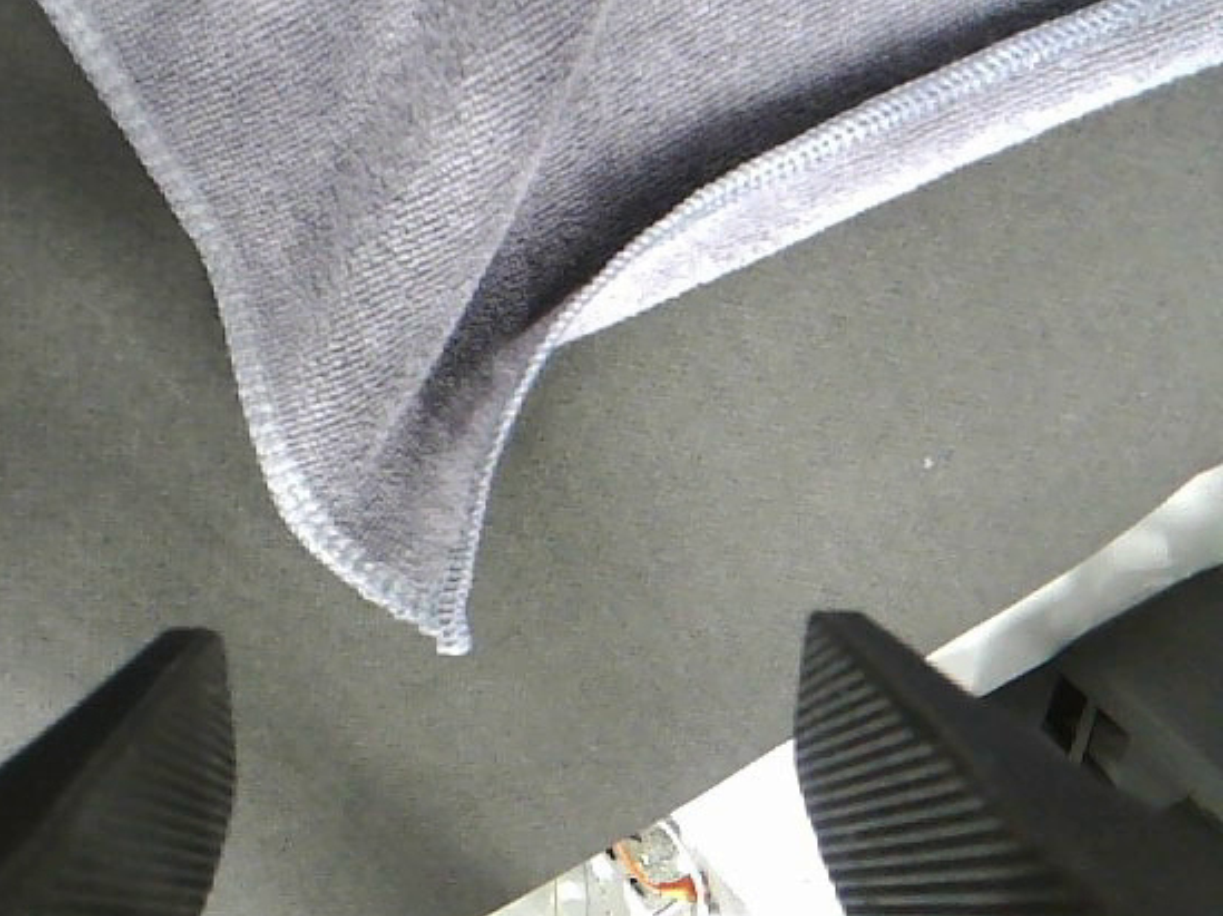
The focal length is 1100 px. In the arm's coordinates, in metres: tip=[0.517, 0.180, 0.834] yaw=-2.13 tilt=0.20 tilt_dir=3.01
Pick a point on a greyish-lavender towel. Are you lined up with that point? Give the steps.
Greyish-lavender towel: pixel (437, 148)
Spot straight below the gripper: (459, 335)
Error right in the image ≈ -0.003 m
Error up in the image ≈ 0.033 m
Image right, in the arm's axes = (cos(yaw), sin(yaw)) = (cos(-2.13), sin(-2.13)) = (-0.531, -0.848)
Image up, in the arm's axes = (-sin(yaw), cos(yaw)) = (0.848, -0.531)
Move = error right * image right + error up * image up = -0.003 * (-0.531, -0.848) + 0.033 * (0.848, -0.531) = (0.030, -0.015) m
New position = tip + move = (0.517, 0.180) + (0.030, -0.015) = (0.547, 0.165) m
Length of the move = sqrt(0.030^2 + (-0.015)^2) = 0.034 m
Lined up (within 0.02 m)? 0.034 >= 0.02, so no
